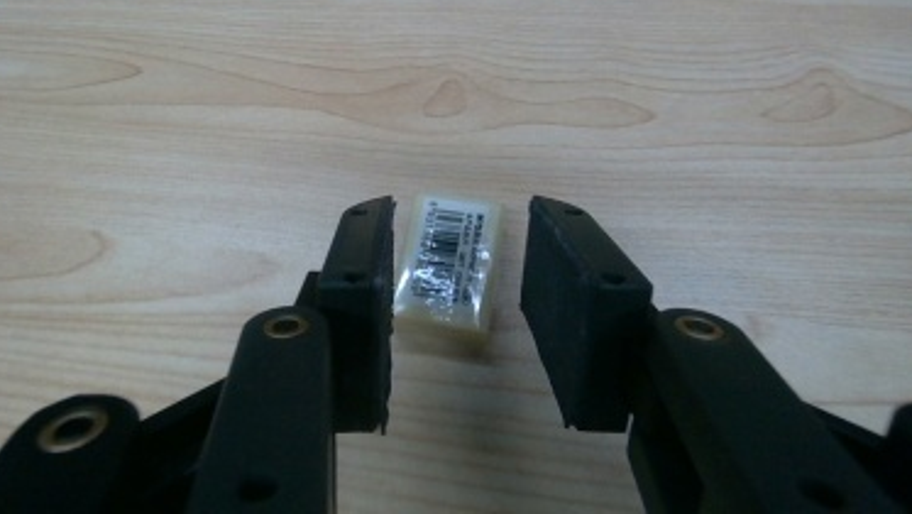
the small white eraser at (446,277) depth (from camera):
12 cm
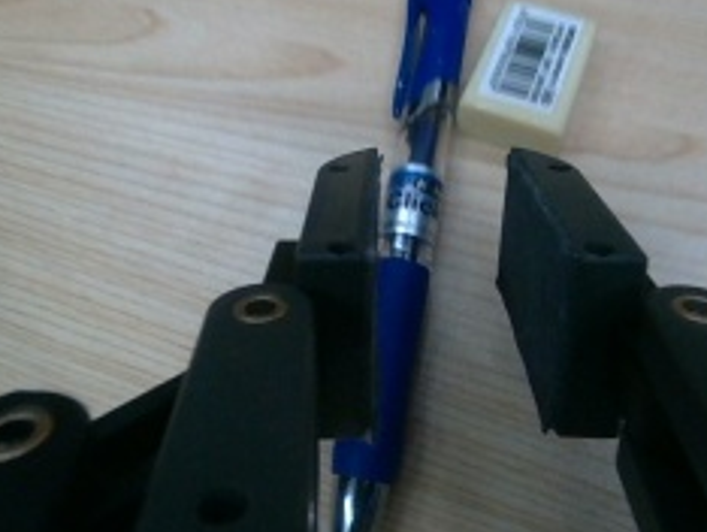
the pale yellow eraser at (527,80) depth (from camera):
14 cm
